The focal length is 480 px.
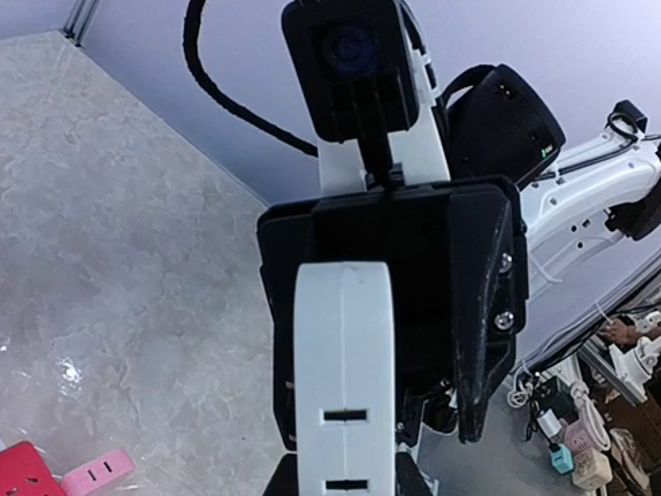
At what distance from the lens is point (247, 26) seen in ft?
2.163

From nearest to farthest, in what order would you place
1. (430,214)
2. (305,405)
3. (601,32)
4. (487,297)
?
(305,405), (487,297), (430,214), (601,32)

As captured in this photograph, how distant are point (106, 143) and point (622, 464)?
325.1 centimetres

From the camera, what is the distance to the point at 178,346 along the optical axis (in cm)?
44.3

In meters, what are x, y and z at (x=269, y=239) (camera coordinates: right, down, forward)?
(-0.021, -0.003, 0.165)

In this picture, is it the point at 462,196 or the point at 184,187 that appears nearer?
the point at 462,196

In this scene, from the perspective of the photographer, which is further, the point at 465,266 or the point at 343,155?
the point at 343,155

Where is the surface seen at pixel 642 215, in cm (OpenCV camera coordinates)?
(31.3, -3.1, 40.6)

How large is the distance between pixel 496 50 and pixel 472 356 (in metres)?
0.590

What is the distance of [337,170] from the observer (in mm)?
178

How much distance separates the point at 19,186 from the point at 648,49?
0.814 m

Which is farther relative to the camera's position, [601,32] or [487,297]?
[601,32]

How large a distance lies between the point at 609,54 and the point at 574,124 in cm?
11.6

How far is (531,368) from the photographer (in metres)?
0.793

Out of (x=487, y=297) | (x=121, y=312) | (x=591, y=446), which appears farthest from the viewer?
(x=591, y=446)

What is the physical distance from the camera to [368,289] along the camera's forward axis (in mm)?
80

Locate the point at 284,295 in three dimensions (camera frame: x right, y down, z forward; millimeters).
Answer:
(-16, 16, 165)

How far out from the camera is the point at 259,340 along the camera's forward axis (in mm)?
519

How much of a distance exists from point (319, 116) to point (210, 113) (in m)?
0.644

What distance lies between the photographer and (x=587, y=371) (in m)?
1.187

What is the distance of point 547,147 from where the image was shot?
0.224 meters

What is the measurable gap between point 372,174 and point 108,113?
569mm

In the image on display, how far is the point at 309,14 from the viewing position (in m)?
0.126
